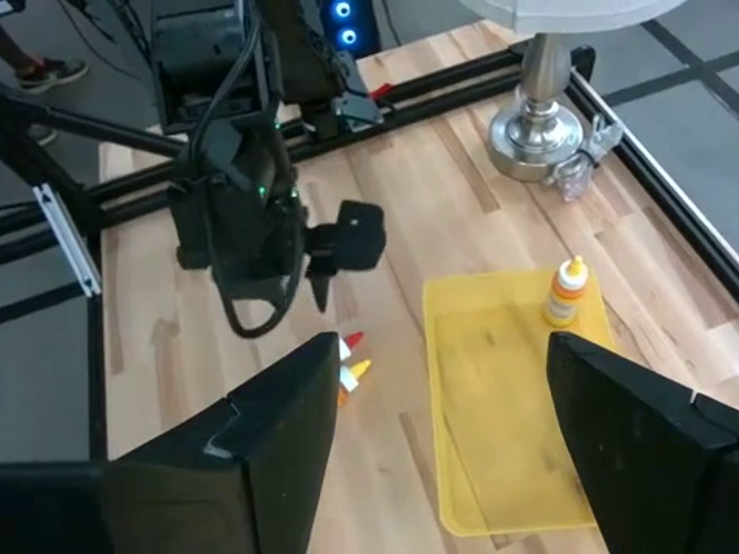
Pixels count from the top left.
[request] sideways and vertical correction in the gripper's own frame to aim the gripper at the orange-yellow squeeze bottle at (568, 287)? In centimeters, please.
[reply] 15.2 cm to the right, 13.4 cm down
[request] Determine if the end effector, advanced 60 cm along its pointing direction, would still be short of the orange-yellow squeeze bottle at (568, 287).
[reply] No
